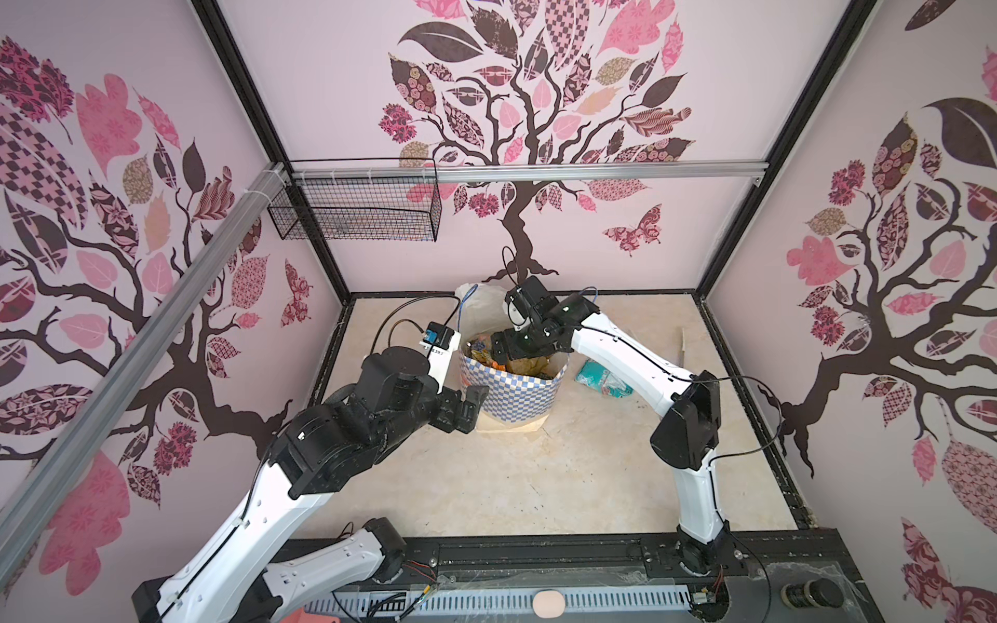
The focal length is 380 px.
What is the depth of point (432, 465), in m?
0.897
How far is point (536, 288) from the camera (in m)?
0.674
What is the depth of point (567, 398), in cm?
99.2
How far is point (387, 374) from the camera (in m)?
0.395
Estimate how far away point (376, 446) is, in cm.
41.1
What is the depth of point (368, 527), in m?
0.663
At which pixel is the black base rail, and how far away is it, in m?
(743, 584), 0.740 m
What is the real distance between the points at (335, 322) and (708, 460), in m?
1.119
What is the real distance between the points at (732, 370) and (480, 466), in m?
0.782
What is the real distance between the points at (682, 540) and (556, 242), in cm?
81.8
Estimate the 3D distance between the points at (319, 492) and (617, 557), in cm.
64.4
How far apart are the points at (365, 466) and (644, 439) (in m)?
0.720
